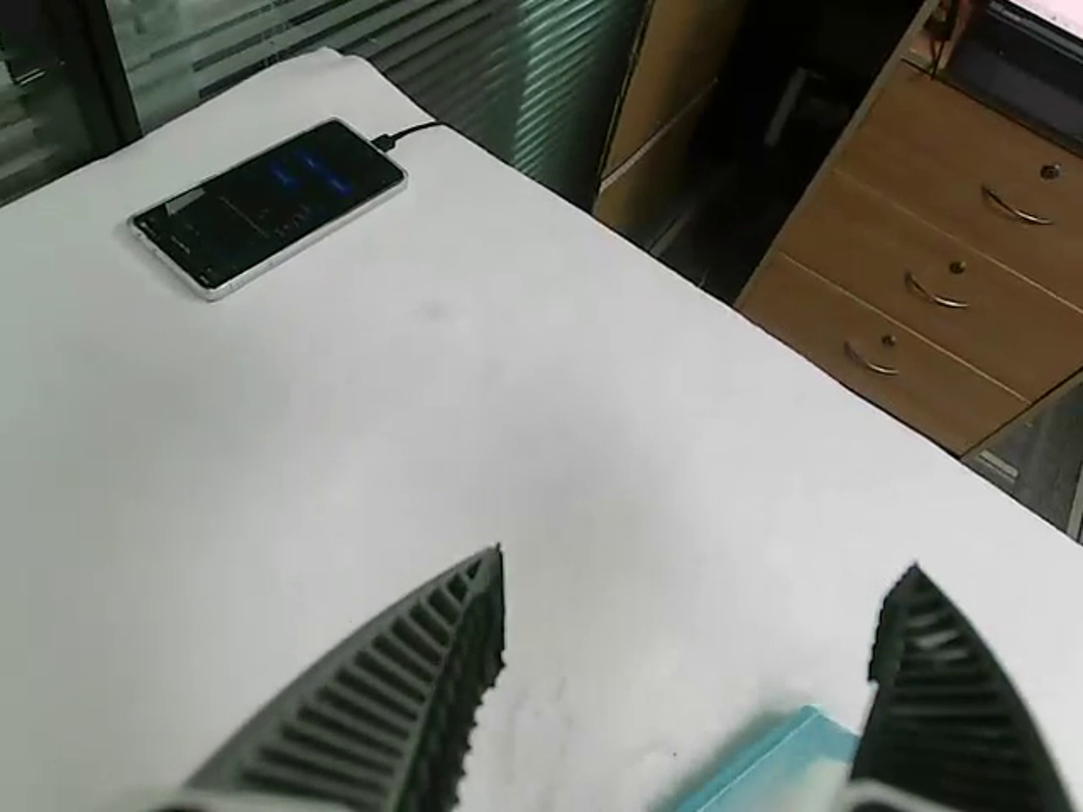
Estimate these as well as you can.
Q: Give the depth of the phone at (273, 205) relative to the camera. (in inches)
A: 16.9 in
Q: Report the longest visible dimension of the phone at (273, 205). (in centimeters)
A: 13.8 cm
